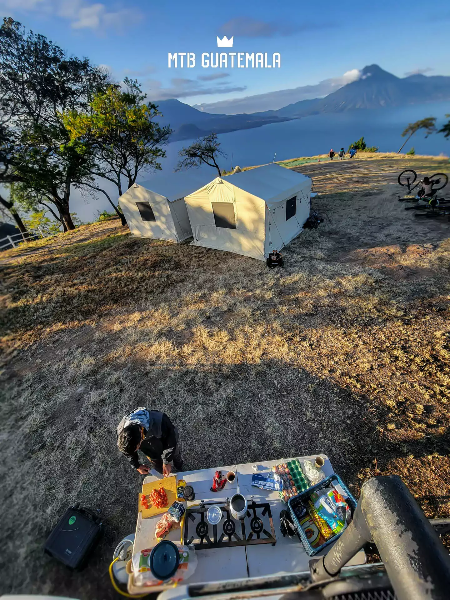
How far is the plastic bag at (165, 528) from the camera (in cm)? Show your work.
Endpoints: (156, 538), (178, 522)
Actual span ≈ 27.2 cm
Apparent span = √((178 - 156)² + (538 - 522)²) = 27 px
Focal length ≈ 240 px
Depth = focal length × actual span / apparent span = 240 × 27.2 / 27 = 241.8 cm
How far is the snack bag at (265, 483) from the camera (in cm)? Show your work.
Endpoints: (251, 479), (283, 482)
Actual span ≈ 35.2 cm
Apparent span = √((283 - 251)² + (482 - 479)²) = 32 px
Depth = focal length × actual span / apparent span = 240 × 35.2 / 32 = 264.0 cm
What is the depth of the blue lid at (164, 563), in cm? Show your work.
Endpoints: (163, 540), (163, 580)
Actual span ≈ 32.7 cm
Apparent span = 580 - 540 = 40 px
Depth = focal length × actual span / apparent span = 240 × 32.7 / 40 = 196.2 cm
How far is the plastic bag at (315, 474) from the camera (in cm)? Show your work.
Endpoints: (304, 460), (318, 483)
Actual span ≈ 30.5 cm
Apparent span = √((318 - 304)² + (483 - 460)²) = 27 px
Depth = focal length × actual span / apparent span = 240 × 30.5 / 27 = 271.1 cm
